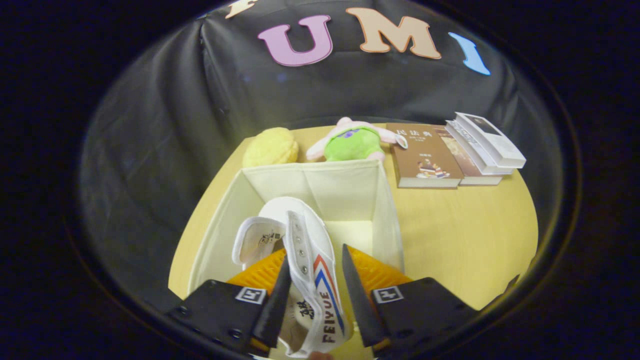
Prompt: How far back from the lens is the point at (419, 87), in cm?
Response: 49.0 cm

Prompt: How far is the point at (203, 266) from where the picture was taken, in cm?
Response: 12.8 cm

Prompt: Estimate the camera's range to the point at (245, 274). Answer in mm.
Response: 88 mm

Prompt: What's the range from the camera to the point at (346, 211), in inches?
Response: 10.9 in

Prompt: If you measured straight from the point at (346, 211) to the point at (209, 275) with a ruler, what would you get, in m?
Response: 0.240 m

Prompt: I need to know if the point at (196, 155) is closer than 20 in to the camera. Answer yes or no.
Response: no

